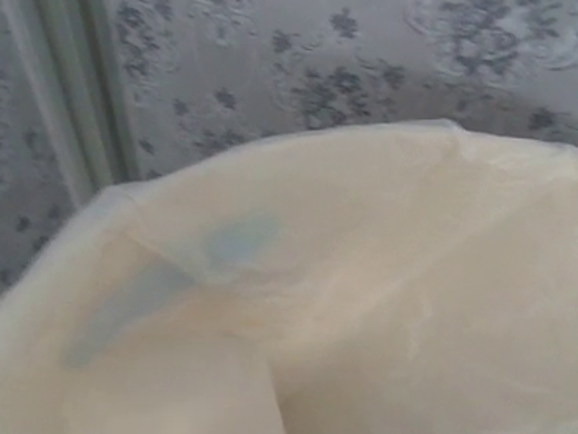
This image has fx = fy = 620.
- depth to the surface at x=233, y=3 (mm): 280
- farther item, the surface at x=368, y=131 vs the surface at x=484, y=305: surface at x=484, y=305
- farthest of the surface at x=519, y=200 and the surface at x=226, y=82: surface at x=226, y=82
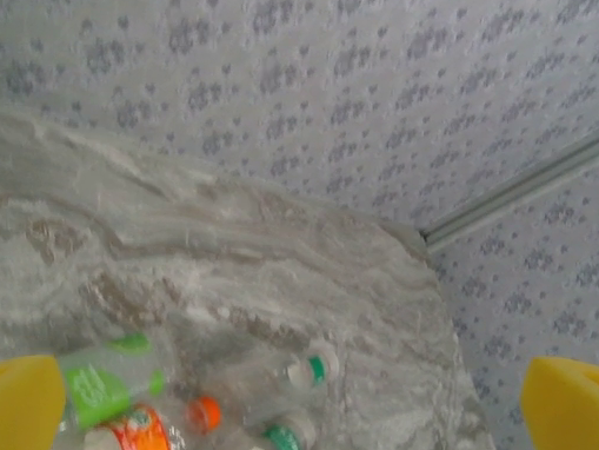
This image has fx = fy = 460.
- depth to the surface at x=480, y=242 (mm): 908
- farther item, the surface at x=550, y=290 vs the surface at x=12, y=163: surface at x=550, y=290
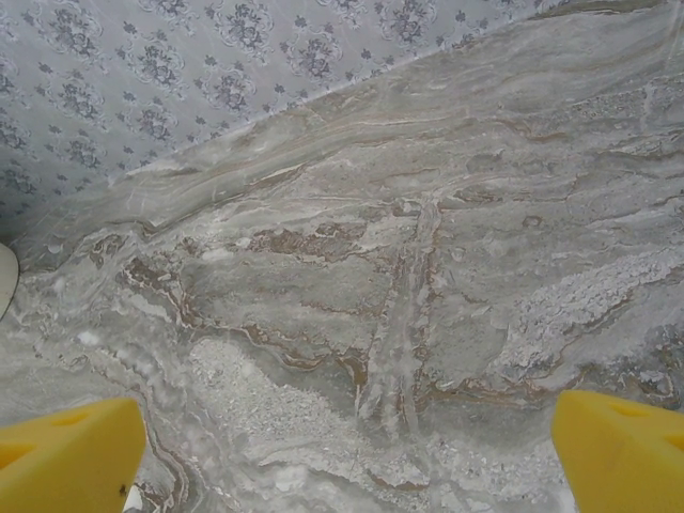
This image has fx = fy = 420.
- depth to the surface at x=322, y=207 (mm): 411
- farther item, the surface at x=549, y=255 vs the surface at x=543, y=41: surface at x=543, y=41
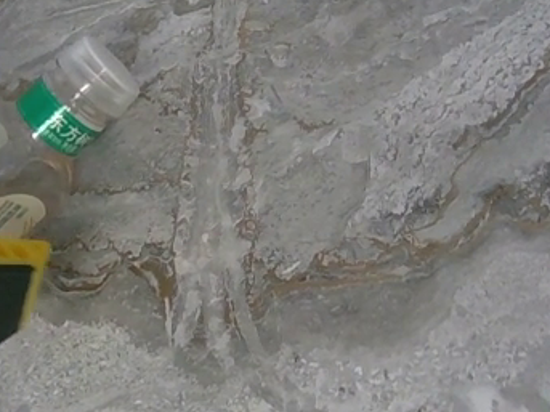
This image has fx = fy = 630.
- depth to the surface at x=84, y=145 (mm): 306
- farther item, the surface at x=24, y=63 vs the surface at x=371, y=47: surface at x=24, y=63
